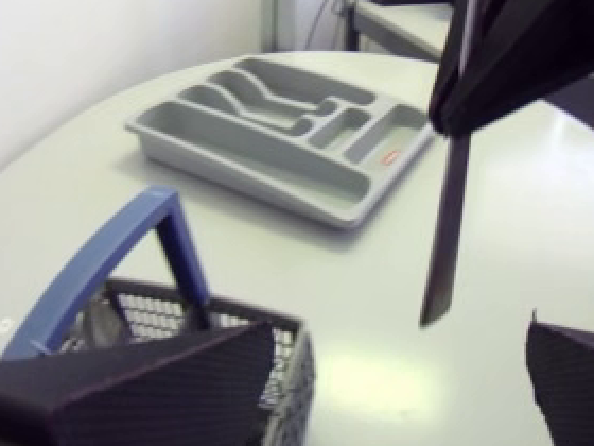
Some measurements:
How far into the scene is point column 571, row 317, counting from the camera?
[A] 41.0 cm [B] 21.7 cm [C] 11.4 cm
[A]

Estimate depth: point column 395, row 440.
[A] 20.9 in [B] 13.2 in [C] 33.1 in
[B]

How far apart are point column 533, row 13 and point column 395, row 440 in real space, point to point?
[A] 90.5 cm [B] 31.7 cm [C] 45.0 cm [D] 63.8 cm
[B]

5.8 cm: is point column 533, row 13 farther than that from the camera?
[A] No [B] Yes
[B]

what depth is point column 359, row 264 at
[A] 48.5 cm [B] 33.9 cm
[A]

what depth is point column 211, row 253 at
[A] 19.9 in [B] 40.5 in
[A]

